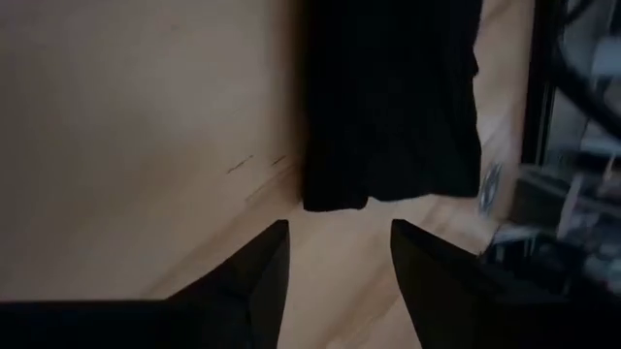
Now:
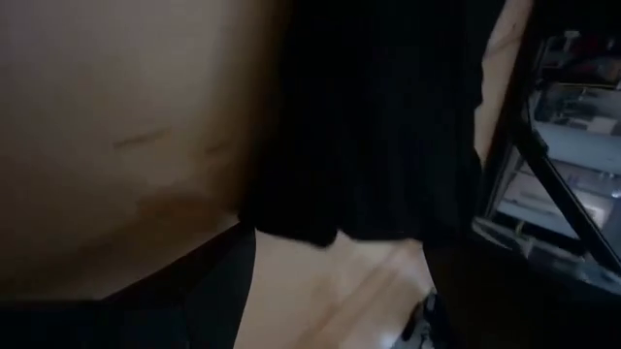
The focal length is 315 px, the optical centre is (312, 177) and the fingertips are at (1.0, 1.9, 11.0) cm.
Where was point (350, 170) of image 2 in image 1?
[363, 154]
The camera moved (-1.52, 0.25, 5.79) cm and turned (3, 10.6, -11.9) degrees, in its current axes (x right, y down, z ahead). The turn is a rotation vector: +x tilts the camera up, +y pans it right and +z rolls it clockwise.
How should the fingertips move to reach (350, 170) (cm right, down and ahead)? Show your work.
Same point in image 1: (363, 154)
Lens distortion: small
Without the rotation = (363, 154) rotated by (-3, -10.6, 11.9) degrees = (307, 176)
Shift in x = 307 - 350 = -43 px
Pixels from centre = 307 - 312 = -5 px
Depth = (focal length * move right - pixels from centre * move ahead) / shift = (315 * (-1.52) - (-5) * 5.79) / (-43) = (-478.8 - (-28.95)) / (-43) = -449.85 / (-43) = 10.5 cm
Right of the camera = (x - centre x) * depth / focal length = (350 - 312) * 10.5 / 315 = 1.3 cm
Down from the camera = (y - centre y) * depth / focal length = (170 - 177) * 10.5 / 315 = -0.2 cm
From the fingertips = (right, down, depth) - fingertips = (1.3, -0.2, 10.5) - (1.0, 1.9, 11.0) = (0.3, -2.1, -0.5) cm
Between the fingers? no
